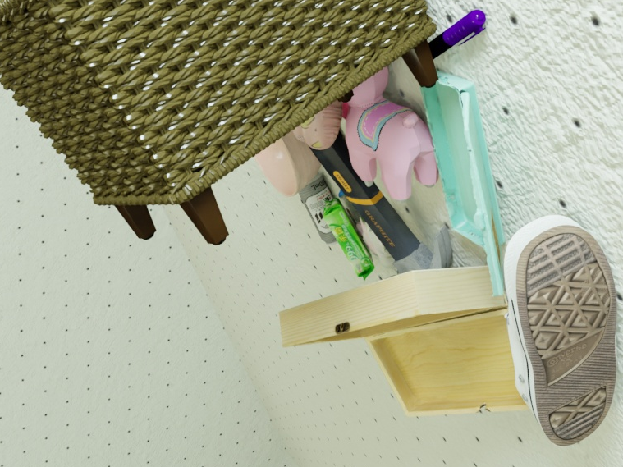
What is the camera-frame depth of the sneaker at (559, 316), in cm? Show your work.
Opposite edges: (554, 216), (572, 443)
True size across the line of sight ≈ 20.9 cm
Size in the image = √((572 − 554)² + (443 − 216)²) = 228 px
Focal length ≈ 750 px
Distance = focal length × true size / size in the image = 750 × 20.9 / 228 = 68.7 cm
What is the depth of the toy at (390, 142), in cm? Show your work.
Opposite edges: (362, 81), (432, 186)
True size across the line of sight ≈ 13.1 cm
Size in the image = √((432 − 362)² + (186 − 81)²) = 126 px
Distance = focal length × true size / size in the image = 750 × 13.1 / 126 = 78.0 cm
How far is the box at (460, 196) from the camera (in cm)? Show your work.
Opposite edges: (448, 73), (493, 293)
True size across the line of sight ≈ 21.0 cm
Size in the image = √((493 − 448)² + (293 − 73)²) = 225 px
Distance = focal length × true size / size in the image = 750 × 21.0 / 225 = 70.0 cm
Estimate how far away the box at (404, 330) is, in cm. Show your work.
Opposite edges: (282, 344), (507, 328)
True size across the line of sight ≈ 25.8 cm
Size in the image = √((507 − 282)² + (344 − 328)²) = 226 px
Distance = focal length × true size / size in the image = 750 × 25.8 / 226 = 85.6 cm
